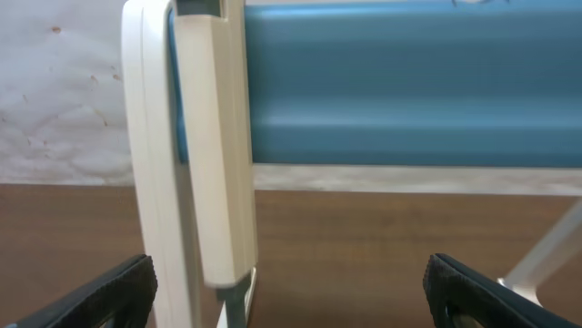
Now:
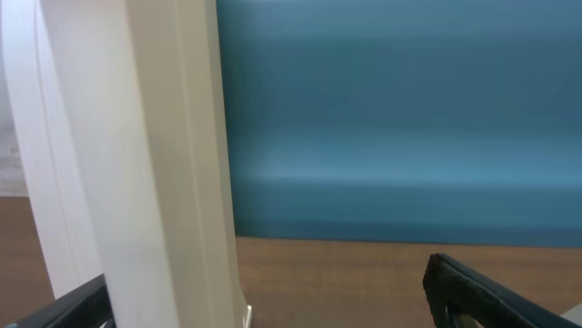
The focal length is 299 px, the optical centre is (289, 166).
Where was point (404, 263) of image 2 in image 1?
[386, 226]
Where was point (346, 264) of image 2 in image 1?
[338, 227]
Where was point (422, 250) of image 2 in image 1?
[403, 216]
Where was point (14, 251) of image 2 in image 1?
[53, 216]
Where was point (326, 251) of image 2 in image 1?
[321, 218]
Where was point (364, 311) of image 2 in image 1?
[350, 260]
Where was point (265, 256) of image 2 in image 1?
[269, 221]
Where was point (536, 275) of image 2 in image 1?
[497, 235]
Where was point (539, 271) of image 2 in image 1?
[500, 232]
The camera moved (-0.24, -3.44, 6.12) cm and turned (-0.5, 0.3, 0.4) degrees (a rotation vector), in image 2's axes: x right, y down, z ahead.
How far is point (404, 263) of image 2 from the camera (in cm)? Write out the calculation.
Same point in image 1: (386, 226)
Lens distortion: small
Corrected for the turn = (386, 226) rotated by (0.5, -0.3, -0.4) degrees = (385, 223)
Parallax in y = 223 - 263 = -40 px
Pixels from centre = 223 - 166 = 57 px
Depth = (focal length × move down - pixels from centre × move ahead) / parallax = (299 × (-3.44) - 57 × 6.12) / (-40) = (-1028.56 - 348.84) / (-40) = -1377.4 / (-40) = 34.4 cm
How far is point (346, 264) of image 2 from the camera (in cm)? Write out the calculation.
Same point in image 1: (338, 227)
Lens distortion: small
Corrected for the turn = (338, 227) rotated by (0.5, -0.3, -0.4) degrees = (337, 224)
Parallax in y = 224 - 264 = -40 px
Pixels from centre = 224 - 166 = 58 px
Depth = (focal length × move down - pixels from centre × move ahead) / parallax = (299 × (-3.44) - 58 × 6.12) / (-40) = (-1028.56 - 354.96) / (-40) = -1383.52 / (-40) = 34.6 cm
